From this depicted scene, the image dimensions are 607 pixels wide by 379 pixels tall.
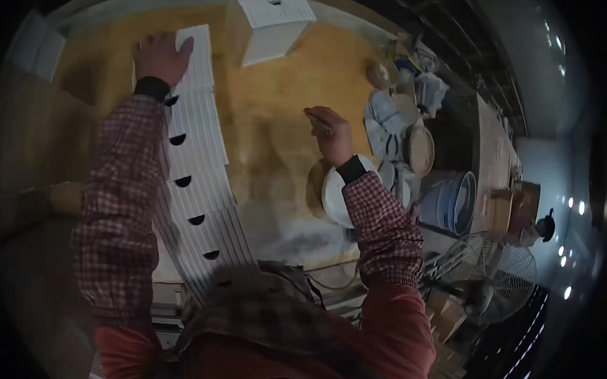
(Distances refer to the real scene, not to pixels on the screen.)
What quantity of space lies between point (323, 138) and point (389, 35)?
0.680 m

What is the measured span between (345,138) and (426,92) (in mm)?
473

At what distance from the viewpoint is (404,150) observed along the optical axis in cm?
64.8

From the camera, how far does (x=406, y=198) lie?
2.360ft

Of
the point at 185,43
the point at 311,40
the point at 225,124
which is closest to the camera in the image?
the point at 185,43

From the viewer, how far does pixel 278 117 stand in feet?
1.586

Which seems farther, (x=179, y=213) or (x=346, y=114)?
(x=346, y=114)

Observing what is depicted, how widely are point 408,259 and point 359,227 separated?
0.106 meters

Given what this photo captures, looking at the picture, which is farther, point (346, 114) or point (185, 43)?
point (346, 114)

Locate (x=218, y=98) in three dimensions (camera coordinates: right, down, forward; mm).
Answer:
(-203, -218, 427)

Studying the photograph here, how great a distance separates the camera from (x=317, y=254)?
0.599 meters

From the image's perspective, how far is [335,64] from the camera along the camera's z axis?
52.4 centimetres

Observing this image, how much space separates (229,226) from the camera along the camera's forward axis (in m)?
0.303

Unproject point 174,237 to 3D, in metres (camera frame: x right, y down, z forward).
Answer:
(-0.200, 0.078, 0.268)

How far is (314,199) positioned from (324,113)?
0.907 feet

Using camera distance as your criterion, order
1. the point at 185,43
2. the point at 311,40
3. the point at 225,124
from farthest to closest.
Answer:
the point at 311,40 > the point at 225,124 > the point at 185,43

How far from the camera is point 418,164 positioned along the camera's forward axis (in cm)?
65.5

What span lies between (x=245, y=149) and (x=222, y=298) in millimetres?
335

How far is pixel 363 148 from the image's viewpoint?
0.595 m

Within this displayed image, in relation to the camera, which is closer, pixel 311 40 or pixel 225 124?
pixel 225 124

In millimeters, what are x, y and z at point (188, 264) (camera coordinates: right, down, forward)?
(-187, 127, 283)

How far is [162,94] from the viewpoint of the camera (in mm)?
215

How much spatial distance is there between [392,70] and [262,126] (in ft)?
1.679
